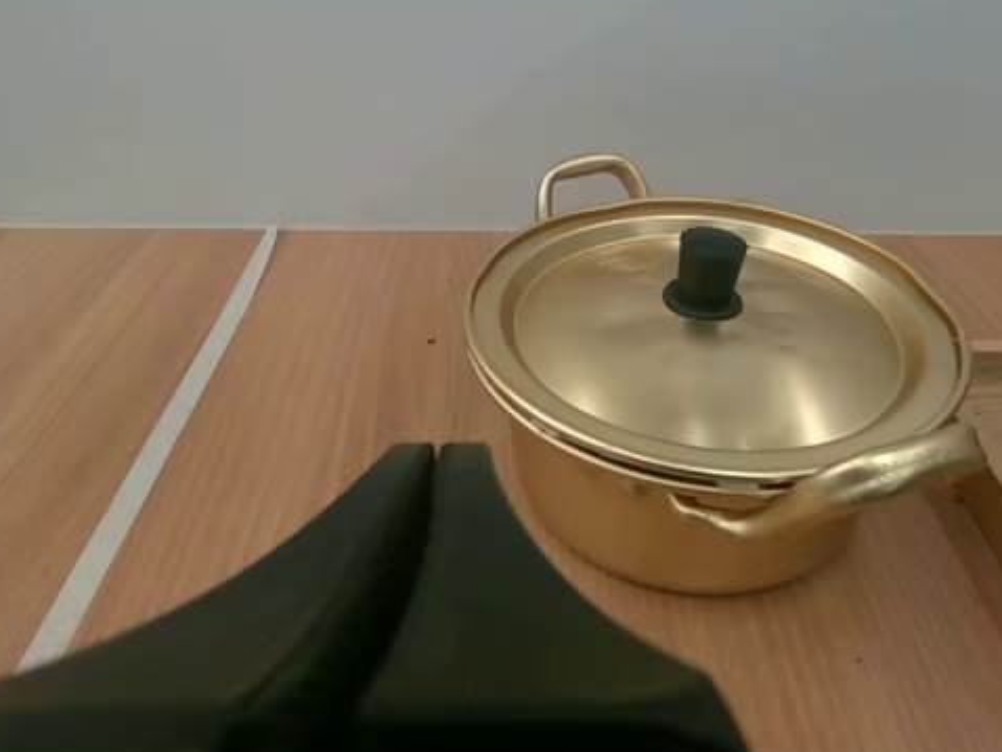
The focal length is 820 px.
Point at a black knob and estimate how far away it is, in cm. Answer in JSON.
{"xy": [701, 294], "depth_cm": 27.3}
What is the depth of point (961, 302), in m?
0.429
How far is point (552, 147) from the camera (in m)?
0.469
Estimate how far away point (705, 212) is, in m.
0.352
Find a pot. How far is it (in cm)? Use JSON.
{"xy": [717, 378], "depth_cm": 25.2}
